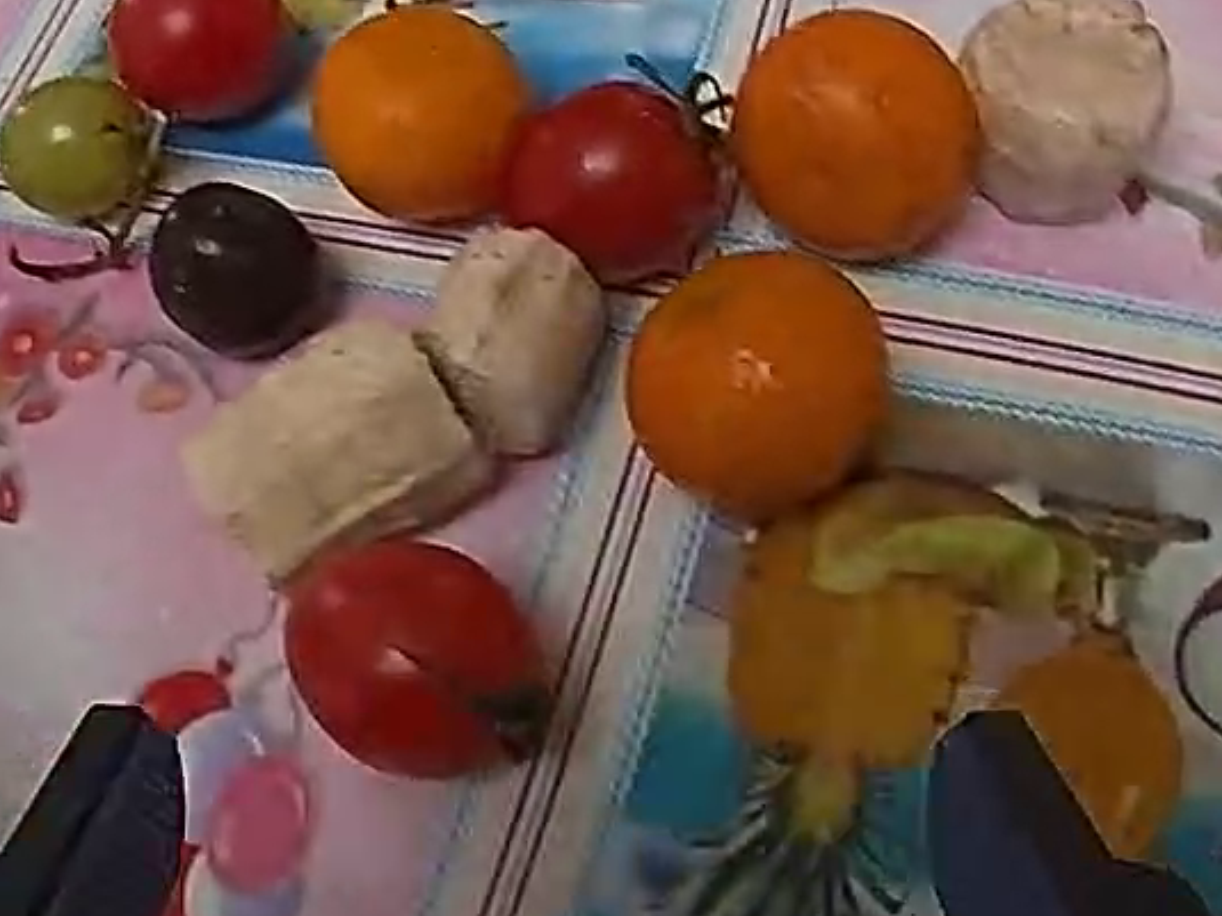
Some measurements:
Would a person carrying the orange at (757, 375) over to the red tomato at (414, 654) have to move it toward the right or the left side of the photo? Left.
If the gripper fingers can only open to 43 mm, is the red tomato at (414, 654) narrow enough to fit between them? Yes.
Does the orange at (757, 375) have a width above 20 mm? Yes.
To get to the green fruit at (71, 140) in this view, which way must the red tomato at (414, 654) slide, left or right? Left.
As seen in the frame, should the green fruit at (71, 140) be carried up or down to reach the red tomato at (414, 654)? Down.
